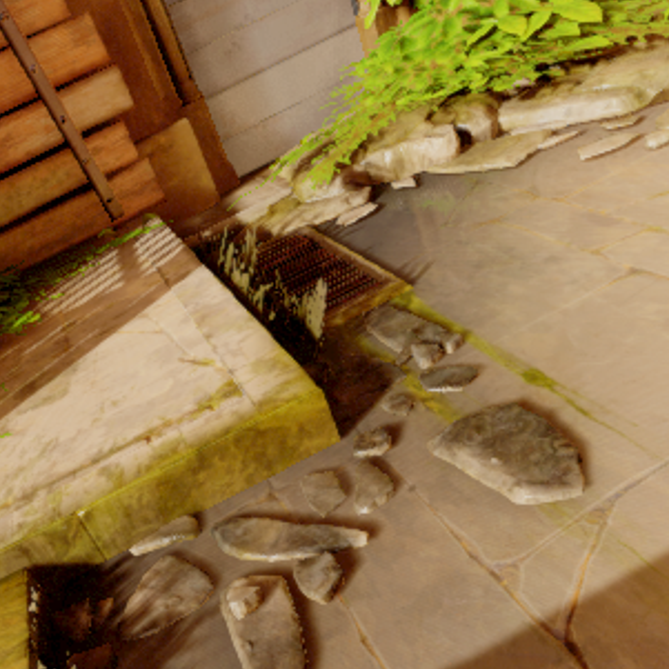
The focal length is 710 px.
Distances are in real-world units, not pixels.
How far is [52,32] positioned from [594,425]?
341cm

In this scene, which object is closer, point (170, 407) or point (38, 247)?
point (170, 407)

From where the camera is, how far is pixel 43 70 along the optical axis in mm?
3804

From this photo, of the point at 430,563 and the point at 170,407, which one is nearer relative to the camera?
the point at 430,563

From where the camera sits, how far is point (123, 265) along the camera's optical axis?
3.65 metres

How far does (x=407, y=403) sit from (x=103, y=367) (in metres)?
1.20

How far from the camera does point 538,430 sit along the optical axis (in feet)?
6.27

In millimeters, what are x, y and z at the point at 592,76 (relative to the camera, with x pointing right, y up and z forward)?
(1203, 1222, 3872)

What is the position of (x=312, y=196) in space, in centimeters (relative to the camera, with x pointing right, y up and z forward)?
(-15, 71, 390)

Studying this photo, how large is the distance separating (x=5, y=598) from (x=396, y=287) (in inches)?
70.8

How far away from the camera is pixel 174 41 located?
4329mm

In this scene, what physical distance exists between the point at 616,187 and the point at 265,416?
1824 millimetres

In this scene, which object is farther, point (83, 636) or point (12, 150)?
point (12, 150)

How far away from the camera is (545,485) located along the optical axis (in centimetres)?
174

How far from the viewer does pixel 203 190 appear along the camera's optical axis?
14.7 ft

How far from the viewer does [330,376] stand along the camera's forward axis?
2491 mm

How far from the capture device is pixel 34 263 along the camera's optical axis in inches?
160

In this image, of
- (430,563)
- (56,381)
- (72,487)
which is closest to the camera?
(430,563)

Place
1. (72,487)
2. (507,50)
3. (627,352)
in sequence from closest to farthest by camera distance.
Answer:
(72,487)
(627,352)
(507,50)

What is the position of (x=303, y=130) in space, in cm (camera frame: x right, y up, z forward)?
(-25, 135, 500)

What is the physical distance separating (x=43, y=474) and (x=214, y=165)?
292cm

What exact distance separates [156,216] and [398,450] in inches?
96.9

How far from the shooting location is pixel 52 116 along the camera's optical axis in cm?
389
